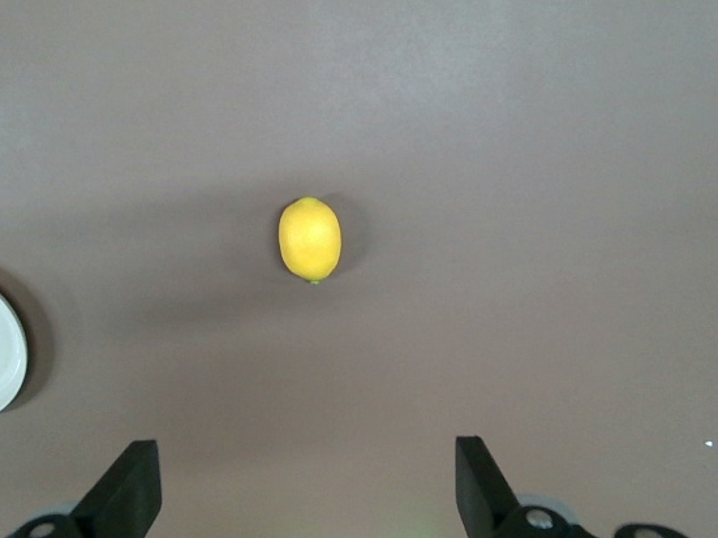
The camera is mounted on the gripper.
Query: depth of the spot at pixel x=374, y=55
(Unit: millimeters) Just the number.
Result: 499
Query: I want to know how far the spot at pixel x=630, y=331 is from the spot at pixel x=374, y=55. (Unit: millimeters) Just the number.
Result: 429
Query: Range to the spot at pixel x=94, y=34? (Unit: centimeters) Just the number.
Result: 48.3
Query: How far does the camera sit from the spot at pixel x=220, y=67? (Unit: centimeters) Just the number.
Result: 49.7
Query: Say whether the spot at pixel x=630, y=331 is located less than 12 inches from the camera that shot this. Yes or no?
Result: No
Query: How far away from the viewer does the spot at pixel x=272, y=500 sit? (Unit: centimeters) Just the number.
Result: 65.4
